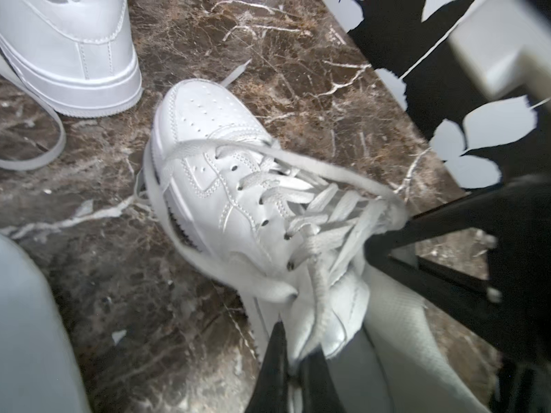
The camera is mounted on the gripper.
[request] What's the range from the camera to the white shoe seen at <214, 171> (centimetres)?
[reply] 14.3 cm
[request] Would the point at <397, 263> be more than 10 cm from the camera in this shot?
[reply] yes
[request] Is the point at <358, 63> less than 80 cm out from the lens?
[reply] yes
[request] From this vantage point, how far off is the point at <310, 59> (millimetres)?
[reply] 340 mm
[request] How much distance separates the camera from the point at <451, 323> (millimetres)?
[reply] 254 mm
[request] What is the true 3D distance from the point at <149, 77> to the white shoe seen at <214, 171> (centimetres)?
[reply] 15.4 cm
